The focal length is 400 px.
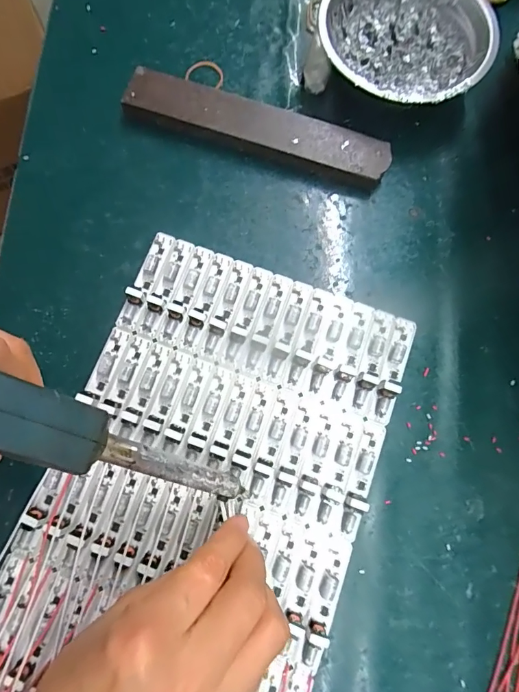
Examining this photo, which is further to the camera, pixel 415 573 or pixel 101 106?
pixel 101 106

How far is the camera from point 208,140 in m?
0.305

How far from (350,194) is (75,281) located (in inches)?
8.39

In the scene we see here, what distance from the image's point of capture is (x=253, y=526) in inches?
9.82

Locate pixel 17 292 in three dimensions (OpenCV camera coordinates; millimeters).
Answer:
(-170, -37, 275)

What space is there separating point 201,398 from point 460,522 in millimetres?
180

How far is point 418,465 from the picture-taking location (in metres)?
0.264

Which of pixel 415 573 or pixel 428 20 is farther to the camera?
pixel 428 20

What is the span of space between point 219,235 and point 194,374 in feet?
0.339

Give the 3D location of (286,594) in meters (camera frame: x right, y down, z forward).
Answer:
(0.016, 0.148, 0.242)

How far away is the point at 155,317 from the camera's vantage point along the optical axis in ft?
0.897

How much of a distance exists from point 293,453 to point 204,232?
0.552ft

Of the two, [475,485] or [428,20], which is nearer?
[475,485]

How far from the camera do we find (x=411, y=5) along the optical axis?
0.326 metres

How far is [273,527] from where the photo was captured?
0.822 ft

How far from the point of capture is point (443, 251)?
11.80 inches

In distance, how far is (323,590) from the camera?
240 millimetres

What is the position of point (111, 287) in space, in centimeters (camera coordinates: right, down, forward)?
(-10.5, -4.2, 28.1)

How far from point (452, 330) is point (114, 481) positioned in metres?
0.247

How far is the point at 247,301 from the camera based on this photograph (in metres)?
0.278

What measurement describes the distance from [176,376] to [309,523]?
125 mm
